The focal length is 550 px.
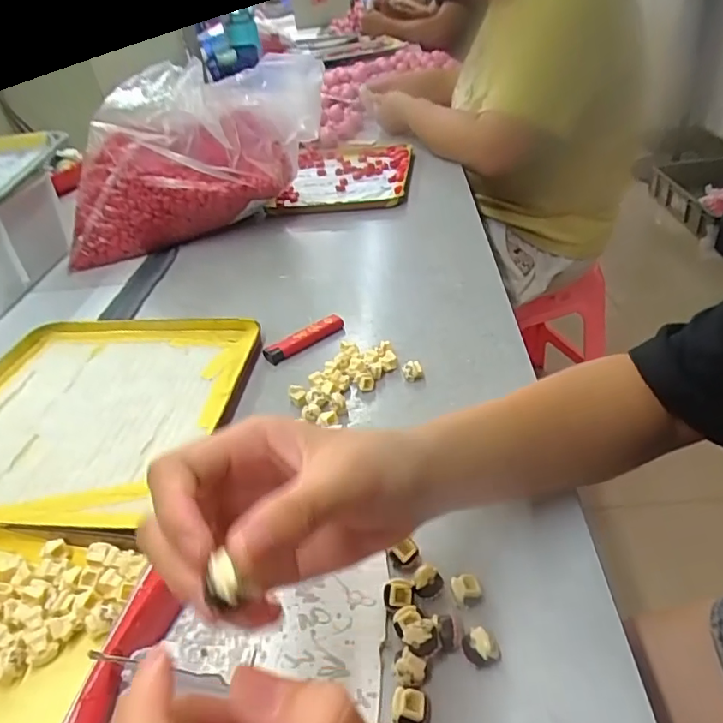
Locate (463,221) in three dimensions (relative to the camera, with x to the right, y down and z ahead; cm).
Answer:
(14.1, -19.3, 75.4)

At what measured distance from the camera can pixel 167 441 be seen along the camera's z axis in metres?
0.409

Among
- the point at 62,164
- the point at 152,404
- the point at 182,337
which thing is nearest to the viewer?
the point at 152,404

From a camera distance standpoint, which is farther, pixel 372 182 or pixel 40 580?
pixel 372 182

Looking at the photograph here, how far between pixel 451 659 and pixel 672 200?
248.9 cm

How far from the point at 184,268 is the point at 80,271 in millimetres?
140

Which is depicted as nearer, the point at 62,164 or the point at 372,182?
the point at 372,182

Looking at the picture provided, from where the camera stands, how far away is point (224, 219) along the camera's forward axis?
0.692m

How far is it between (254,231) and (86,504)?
0.440 meters

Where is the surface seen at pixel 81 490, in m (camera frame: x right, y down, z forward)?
(-0.195, 0.090, 0.381)

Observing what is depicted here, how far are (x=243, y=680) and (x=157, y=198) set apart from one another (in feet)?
1.990

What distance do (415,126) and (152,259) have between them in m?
0.538

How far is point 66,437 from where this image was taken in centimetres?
43.0

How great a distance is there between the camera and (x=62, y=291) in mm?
650

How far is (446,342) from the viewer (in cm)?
47.5

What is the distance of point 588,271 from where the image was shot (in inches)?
42.36

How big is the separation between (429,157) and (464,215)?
15.0cm

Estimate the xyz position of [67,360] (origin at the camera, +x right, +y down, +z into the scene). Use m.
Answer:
(-0.273, -0.001, 0.507)

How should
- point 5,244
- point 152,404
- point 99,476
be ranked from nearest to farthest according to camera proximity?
point 99,476 → point 152,404 → point 5,244

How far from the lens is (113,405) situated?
0.455 meters

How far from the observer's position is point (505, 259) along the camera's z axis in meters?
0.966

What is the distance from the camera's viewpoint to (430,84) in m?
1.080

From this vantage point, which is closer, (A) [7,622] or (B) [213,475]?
(B) [213,475]
